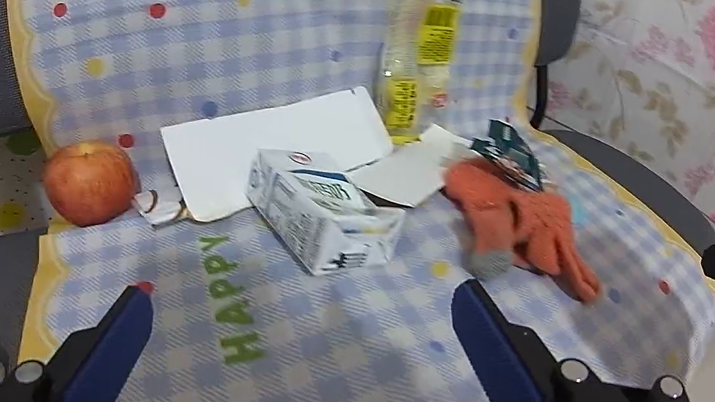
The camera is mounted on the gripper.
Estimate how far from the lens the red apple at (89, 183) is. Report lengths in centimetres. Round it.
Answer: It's about 28 centimetres away.
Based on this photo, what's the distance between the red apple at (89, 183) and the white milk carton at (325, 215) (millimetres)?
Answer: I get 191 millimetres.
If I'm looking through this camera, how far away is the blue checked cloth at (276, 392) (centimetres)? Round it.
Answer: Maybe 19 centimetres.
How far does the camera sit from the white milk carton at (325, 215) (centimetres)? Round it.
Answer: 22 centimetres.
